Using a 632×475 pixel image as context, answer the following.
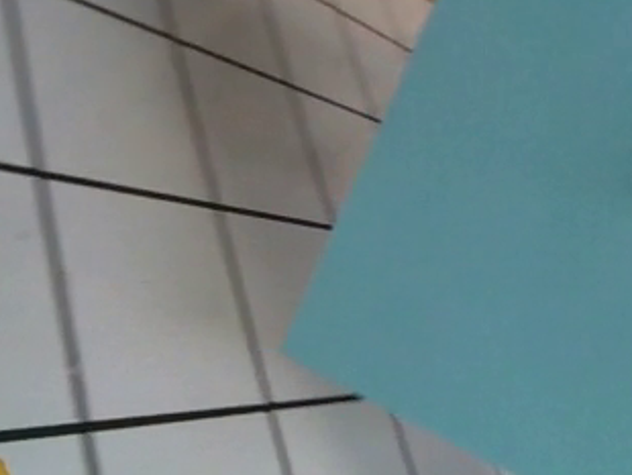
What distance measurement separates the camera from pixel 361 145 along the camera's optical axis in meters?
0.552

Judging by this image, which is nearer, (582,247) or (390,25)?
(582,247)

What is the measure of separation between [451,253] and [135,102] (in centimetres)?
18.6

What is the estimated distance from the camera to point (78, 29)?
14.61 inches

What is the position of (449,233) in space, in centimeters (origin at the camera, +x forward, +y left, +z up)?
(26.7, -4.5, 0.1)

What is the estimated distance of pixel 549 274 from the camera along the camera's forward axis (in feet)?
0.853

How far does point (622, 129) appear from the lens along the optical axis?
0.252 metres

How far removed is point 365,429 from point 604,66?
0.765 feet

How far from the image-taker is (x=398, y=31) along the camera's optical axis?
0.705m

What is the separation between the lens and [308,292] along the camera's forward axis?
287 millimetres

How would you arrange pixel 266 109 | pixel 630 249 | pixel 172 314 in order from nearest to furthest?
pixel 630 249 → pixel 172 314 → pixel 266 109

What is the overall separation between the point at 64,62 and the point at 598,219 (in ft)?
0.773

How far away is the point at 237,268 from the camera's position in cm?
38.9

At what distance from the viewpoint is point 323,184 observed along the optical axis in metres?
0.489

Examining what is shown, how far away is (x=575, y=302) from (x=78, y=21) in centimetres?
25.6

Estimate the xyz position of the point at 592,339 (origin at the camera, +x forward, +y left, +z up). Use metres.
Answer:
(0.259, -0.090, -0.033)

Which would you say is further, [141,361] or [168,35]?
[168,35]

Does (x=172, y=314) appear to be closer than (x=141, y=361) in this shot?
No

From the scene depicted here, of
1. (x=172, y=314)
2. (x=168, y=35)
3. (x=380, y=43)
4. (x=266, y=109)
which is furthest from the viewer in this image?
(x=380, y=43)

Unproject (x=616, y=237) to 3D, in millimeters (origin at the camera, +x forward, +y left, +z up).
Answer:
(255, -96, 0)

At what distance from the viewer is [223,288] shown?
0.374 meters

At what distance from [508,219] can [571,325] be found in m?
0.040

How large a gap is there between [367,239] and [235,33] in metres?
0.247
